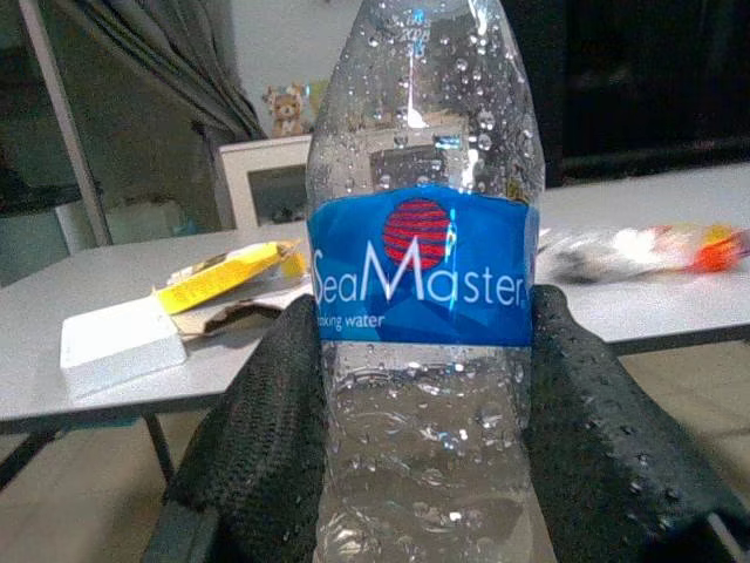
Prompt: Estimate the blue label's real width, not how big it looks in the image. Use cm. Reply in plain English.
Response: The estimated width of the blue label is 2.6 cm.

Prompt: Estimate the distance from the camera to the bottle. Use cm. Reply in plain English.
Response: The bottle lies at roughly 8.3 cm from the camera.

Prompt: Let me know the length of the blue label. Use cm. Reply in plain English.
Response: Physically, the blue label is about 4.0 cm in length.

